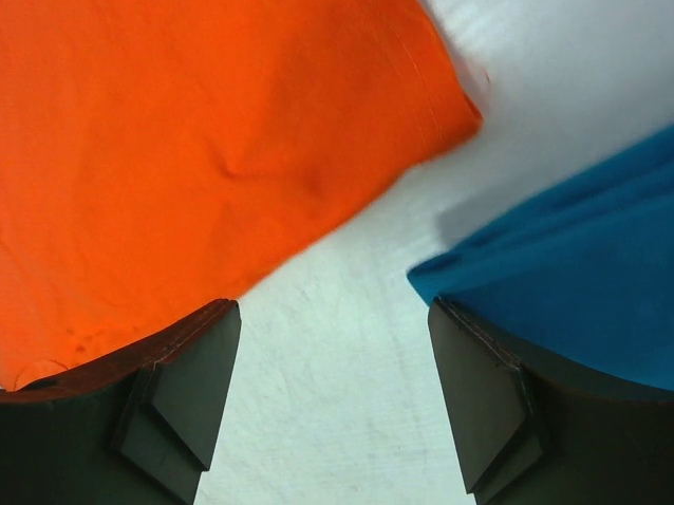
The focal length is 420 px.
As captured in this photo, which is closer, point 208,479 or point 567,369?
point 567,369

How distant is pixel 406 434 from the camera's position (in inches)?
9.10

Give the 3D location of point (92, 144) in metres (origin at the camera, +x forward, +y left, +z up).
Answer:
(0.234, 0.139, 0.062)

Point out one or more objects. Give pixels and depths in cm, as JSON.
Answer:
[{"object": "orange hem", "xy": [190, 137], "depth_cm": 19.9}, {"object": "teal shirt", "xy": [569, 274], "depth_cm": 13.1}]

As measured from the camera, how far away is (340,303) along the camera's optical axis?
0.209m

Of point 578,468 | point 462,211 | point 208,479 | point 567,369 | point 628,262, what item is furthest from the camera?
point 208,479

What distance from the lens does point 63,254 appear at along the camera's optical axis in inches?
11.63

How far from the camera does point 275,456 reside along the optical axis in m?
0.302

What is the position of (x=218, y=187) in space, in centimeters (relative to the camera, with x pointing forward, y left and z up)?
(20.5, 5.9, 3.2)

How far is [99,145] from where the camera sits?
23.2cm

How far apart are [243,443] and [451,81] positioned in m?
0.288

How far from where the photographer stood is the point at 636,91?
0.400 ft

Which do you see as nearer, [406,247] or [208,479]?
[406,247]

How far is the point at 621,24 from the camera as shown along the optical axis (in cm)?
11.7

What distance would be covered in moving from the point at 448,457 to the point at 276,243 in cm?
14.8

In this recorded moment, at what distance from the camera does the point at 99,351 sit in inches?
13.45

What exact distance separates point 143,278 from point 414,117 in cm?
20.7

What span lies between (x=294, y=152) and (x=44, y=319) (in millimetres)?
318
